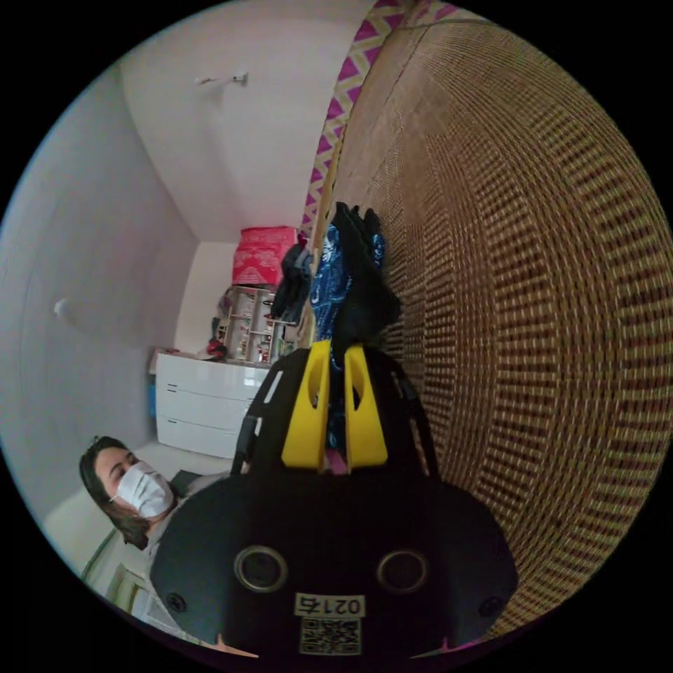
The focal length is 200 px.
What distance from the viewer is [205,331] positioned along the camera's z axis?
275.2 centimetres

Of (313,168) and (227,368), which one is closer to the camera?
(313,168)

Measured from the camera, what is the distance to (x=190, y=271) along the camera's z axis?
274.1 cm

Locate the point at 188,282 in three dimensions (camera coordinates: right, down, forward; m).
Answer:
(-2.531, -0.978, 2.707)

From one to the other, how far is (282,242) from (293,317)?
2.11 m

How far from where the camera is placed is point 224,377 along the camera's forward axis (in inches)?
90.49

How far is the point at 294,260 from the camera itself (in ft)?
2.77

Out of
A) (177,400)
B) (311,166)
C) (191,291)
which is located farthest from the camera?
(191,291)

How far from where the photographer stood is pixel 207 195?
176.5 centimetres

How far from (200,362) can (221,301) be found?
1.02m

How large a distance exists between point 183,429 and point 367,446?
311.2cm

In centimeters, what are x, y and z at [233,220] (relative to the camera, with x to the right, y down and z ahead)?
(-153.3, -176.4, 236.8)

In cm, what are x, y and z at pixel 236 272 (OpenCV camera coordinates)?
(-150.7, -101.5, 262.2)

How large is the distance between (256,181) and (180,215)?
1.51 metres

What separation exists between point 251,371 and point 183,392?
3.271ft

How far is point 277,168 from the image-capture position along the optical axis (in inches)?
59.97

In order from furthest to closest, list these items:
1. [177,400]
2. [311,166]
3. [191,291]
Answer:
[191,291]
[177,400]
[311,166]

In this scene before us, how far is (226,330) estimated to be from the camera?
2.71 m

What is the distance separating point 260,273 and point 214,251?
4.016ft

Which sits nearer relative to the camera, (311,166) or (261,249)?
(311,166)

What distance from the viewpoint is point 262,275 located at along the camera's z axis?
8.600ft

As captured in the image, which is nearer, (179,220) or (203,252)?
(179,220)

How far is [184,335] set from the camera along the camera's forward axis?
8.688ft
